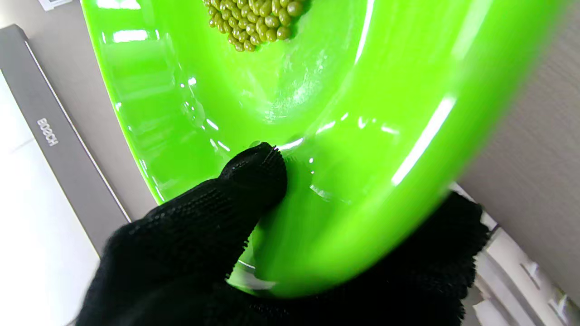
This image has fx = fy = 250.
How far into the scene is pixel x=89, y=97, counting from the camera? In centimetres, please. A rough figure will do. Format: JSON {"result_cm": 40}
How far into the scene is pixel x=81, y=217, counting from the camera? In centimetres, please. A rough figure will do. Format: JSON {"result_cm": 33}
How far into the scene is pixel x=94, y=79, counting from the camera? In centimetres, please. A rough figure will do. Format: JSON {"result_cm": 42}
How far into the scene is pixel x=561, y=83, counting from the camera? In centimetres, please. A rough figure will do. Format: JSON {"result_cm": 21}
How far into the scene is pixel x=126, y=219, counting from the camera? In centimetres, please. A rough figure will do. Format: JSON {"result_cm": 33}
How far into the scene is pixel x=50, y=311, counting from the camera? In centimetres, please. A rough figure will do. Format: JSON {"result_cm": 29}
